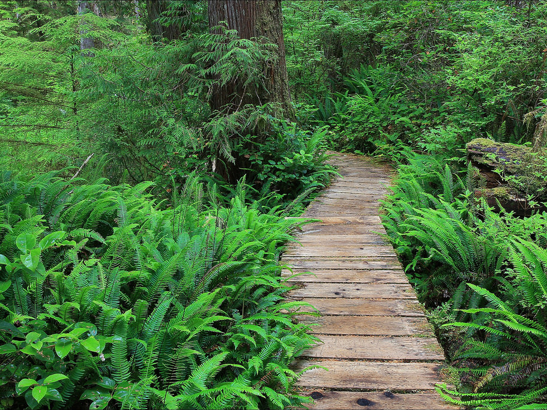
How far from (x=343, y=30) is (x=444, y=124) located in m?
5.17

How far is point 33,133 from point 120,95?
1.96m

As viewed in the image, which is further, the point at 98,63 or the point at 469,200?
the point at 98,63

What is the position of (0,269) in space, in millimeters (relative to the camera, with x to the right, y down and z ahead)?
(-1647, 388, 2491)

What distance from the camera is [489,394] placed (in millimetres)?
2450

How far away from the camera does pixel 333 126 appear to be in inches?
429

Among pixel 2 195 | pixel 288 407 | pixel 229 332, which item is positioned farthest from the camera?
pixel 2 195

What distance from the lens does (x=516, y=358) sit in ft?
9.15

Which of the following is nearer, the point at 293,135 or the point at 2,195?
the point at 2,195

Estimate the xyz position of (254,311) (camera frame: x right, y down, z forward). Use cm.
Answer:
(-14, 82, 316)

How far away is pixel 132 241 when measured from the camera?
10.7 ft

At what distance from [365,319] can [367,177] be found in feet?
15.7

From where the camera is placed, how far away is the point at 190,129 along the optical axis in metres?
6.01

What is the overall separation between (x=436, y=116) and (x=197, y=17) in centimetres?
535

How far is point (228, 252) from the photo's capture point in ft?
11.2

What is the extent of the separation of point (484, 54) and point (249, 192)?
483 centimetres

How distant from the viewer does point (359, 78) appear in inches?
459

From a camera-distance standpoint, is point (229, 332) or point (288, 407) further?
point (229, 332)

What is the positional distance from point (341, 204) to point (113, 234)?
11.1 ft

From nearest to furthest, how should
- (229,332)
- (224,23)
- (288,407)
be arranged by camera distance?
(288,407) < (229,332) < (224,23)

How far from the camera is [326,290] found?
3.56 metres

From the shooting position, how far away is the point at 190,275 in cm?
290

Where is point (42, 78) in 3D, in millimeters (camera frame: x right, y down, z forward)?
(-4059, -2231, 7253)
